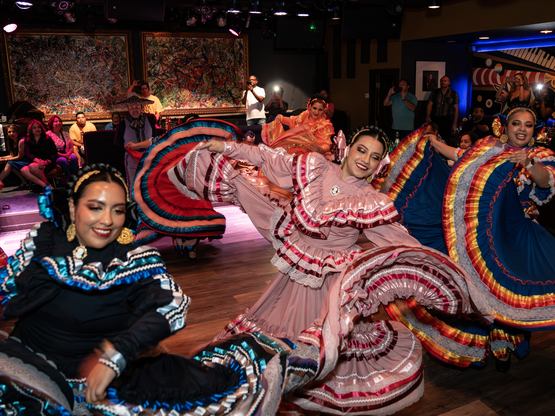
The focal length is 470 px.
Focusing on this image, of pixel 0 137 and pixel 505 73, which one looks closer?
pixel 0 137

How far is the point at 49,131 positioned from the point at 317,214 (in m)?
6.76

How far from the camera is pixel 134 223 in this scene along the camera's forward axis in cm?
174

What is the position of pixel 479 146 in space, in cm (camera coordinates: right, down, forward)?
(130, -40, 295)

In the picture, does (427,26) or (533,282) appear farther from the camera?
(427,26)

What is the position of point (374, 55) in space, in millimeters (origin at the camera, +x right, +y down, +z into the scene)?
(2407, -3782, 11498)

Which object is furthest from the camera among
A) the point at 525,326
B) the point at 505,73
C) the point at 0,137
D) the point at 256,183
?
the point at 505,73

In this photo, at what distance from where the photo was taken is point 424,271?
226 cm

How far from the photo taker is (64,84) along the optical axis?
11107mm

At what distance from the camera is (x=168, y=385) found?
5.11 ft

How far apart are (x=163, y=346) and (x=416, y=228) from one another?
6.93ft

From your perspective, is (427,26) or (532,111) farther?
(427,26)

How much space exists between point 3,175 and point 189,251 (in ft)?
13.6

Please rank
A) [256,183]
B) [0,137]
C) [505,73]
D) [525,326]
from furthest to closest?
1. [505,73]
2. [0,137]
3. [256,183]
4. [525,326]

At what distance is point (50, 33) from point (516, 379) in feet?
37.6

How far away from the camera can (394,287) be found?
7.60ft

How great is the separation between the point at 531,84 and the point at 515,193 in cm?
890

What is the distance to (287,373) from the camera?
175 cm

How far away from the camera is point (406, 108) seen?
9276 mm

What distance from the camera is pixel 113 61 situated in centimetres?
1146

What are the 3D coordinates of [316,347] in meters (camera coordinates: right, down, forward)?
(0.16, 0.56, 1.89)

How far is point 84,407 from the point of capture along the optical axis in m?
1.51

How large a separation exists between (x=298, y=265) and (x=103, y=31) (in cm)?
1058
